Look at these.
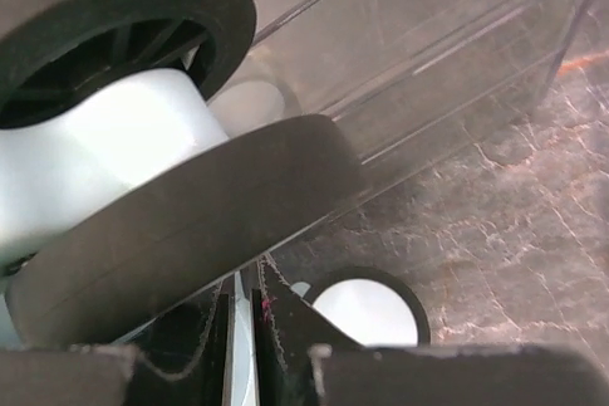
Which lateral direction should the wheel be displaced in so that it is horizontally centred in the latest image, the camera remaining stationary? Right.
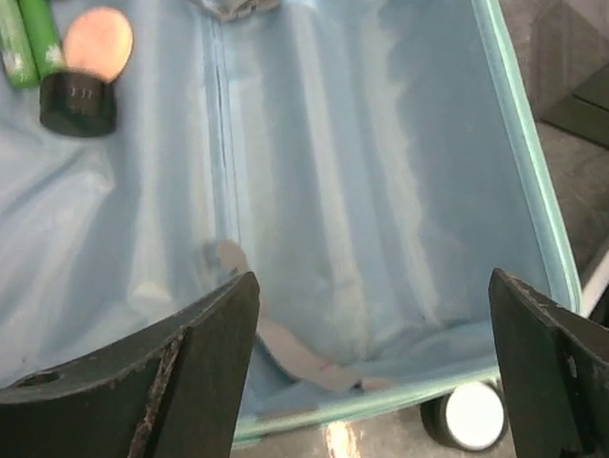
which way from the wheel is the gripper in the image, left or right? Left.
